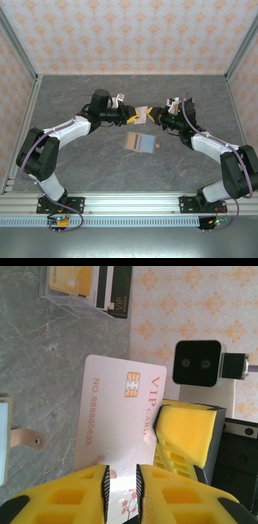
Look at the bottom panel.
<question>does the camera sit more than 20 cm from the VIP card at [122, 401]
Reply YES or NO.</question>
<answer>NO</answer>
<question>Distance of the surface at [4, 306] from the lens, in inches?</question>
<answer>roughly 8.5 in</answer>
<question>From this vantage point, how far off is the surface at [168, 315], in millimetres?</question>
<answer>roughly 626 mm</answer>
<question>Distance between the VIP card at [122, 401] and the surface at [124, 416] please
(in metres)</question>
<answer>roughly 0.008 m</answer>
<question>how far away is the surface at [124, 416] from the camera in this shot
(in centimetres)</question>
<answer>roughly 9.9 cm</answer>
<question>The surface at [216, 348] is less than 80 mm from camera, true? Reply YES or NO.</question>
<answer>NO</answer>
